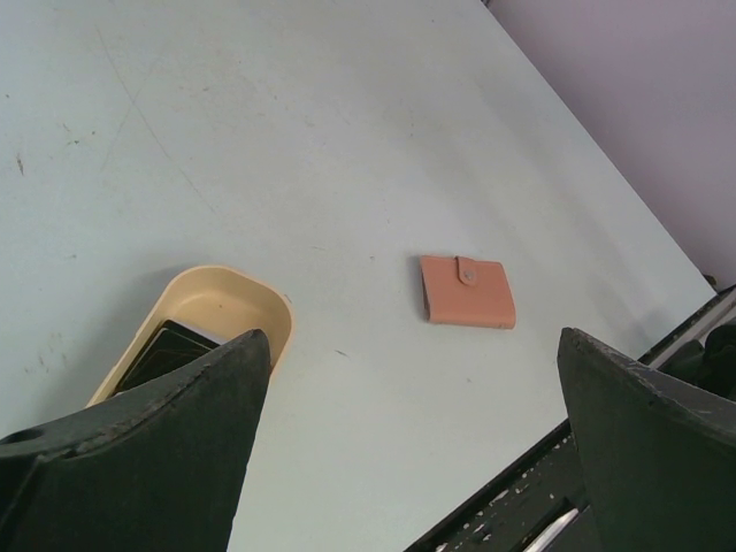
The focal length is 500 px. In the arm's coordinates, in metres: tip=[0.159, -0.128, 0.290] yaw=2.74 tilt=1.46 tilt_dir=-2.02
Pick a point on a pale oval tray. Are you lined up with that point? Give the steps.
Pale oval tray: pixel (223, 304)
Spot straight below the gripper: (261, 488)
Offset right in the image ≈ -0.057 m
Offset up in the image ≈ 0.141 m
Image right, in the arm's axes = (cos(yaw), sin(yaw)) = (cos(2.74), sin(2.74)) = (-0.920, 0.391)
Image up, in the arm's axes = (-sin(yaw), cos(yaw)) = (-0.391, -0.920)
Move = offset right × image right + offset up × image up = -0.057 × (-0.920, 0.391) + 0.141 × (-0.391, -0.920) = (-0.003, -0.152) m
New position = tip + move = (0.159, -0.128) + (-0.003, -0.152) = (0.156, -0.280) m
Length of the move = √((-0.003)² + (-0.152)²) = 0.152 m
Lined up (within 0.02 m)? 0.152 ≥ 0.02, so no
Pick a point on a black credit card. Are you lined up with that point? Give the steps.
Black credit card: pixel (176, 345)
Spot straight below the gripper: (261, 488)
Offset right in the image ≈ -0.083 m
Offset up in the image ≈ 0.094 m
Image right, in the arm's axes = (cos(yaw), sin(yaw)) = (cos(2.74), sin(2.74)) = (-0.920, 0.391)
Image up, in the arm's axes = (-sin(yaw), cos(yaw)) = (-0.391, -0.920)
Move = offset right × image right + offset up × image up = -0.083 × (-0.920, 0.391) + 0.094 × (-0.391, -0.920) = (0.040, -0.119) m
New position = tip + move = (0.159, -0.128) + (0.040, -0.119) = (0.199, -0.247) m
Length of the move = √(0.040² + (-0.119)²) = 0.126 m
Lined up (within 0.02 m)? 0.126 ≥ 0.02, so no
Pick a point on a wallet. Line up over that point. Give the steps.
Wallet: pixel (464, 282)
Spot straight below the gripper: (261, 488)
Offset right in the image ≈ 0.176 m
Offset up in the image ≈ 0.217 m
Image right, in the arm's axes = (cos(yaw), sin(yaw)) = (cos(2.74), sin(2.74)) = (-0.920, 0.391)
Image up, in the arm's axes = (-sin(yaw), cos(yaw)) = (-0.391, -0.920)
Move = offset right × image right + offset up × image up = 0.176 × (-0.920, 0.391) + 0.217 × (-0.391, -0.920) = (-0.247, -0.131) m
New position = tip + move = (0.159, -0.128) + (-0.247, -0.131) = (-0.088, -0.259) m
Length of the move = √((-0.247)² + (-0.131)²) = 0.280 m
Lined up to begin with (within 0.02 m)? 0.280 ≥ 0.02, so no
